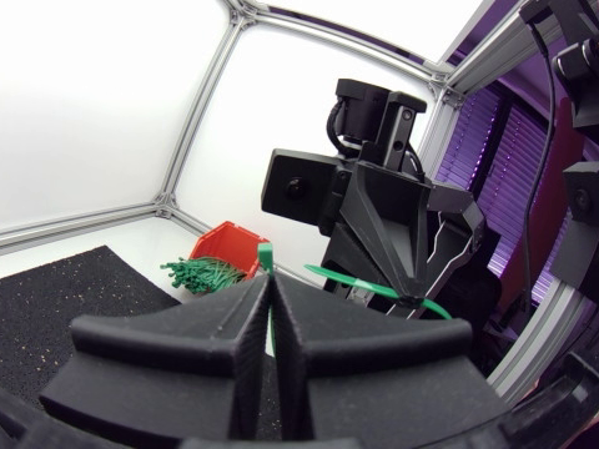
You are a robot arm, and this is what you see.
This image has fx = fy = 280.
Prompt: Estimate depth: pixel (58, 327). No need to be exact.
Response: 30cm or so.

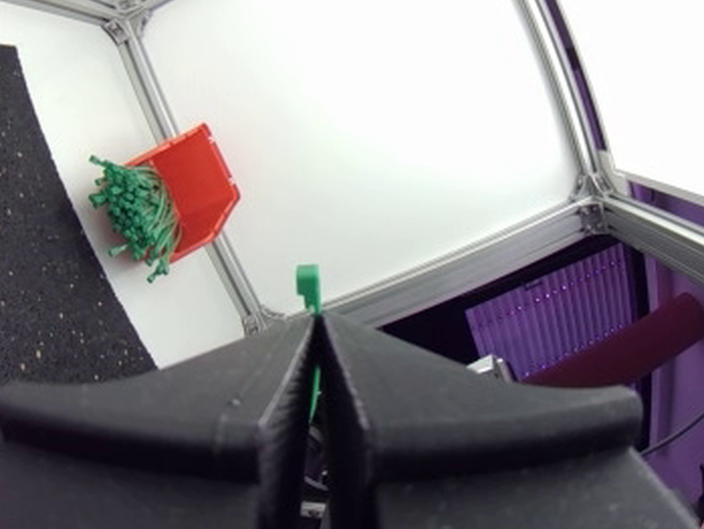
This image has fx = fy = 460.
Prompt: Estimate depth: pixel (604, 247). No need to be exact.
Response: 256cm or so.

